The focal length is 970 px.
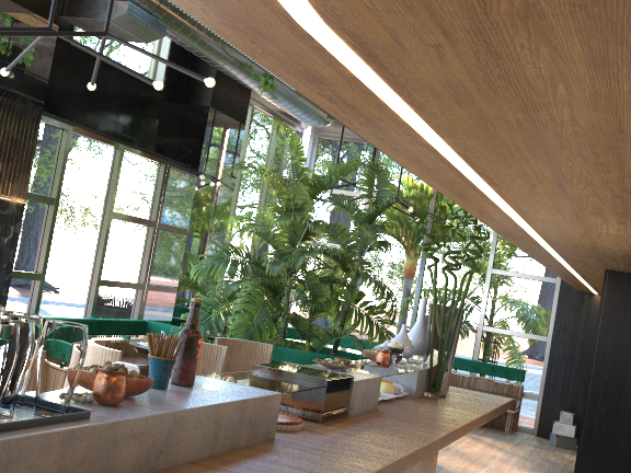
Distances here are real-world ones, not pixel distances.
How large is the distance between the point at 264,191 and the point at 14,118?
20.6 feet

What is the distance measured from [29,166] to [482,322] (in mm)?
7727

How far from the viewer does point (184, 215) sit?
1067cm

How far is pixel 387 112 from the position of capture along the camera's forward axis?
237 centimetres

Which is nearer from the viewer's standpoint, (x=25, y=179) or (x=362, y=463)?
(x=362, y=463)

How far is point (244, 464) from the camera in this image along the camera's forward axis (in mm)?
2733

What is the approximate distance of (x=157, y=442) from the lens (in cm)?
244

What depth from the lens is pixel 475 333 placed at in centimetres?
1379

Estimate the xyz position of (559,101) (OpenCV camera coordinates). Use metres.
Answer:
(0.49, -0.27, 1.94)

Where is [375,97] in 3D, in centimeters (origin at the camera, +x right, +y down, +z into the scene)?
(14, -32, 222)

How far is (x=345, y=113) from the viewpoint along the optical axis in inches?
97.9

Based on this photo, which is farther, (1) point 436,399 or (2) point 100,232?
(2) point 100,232

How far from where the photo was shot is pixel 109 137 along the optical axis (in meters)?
9.55

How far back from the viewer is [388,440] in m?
3.62

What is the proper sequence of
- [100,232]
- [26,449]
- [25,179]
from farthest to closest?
[100,232]
[25,179]
[26,449]

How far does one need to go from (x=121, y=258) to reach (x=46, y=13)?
3236 mm

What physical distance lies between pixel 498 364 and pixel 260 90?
5.57 meters

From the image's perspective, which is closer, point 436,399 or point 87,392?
point 87,392

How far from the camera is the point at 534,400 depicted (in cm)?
1345

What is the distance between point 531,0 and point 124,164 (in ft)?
29.5

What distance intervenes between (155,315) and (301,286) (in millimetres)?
1644

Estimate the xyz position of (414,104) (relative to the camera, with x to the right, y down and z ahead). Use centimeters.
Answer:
(23, -30, 222)

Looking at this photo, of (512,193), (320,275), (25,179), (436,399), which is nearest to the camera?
(512,193)
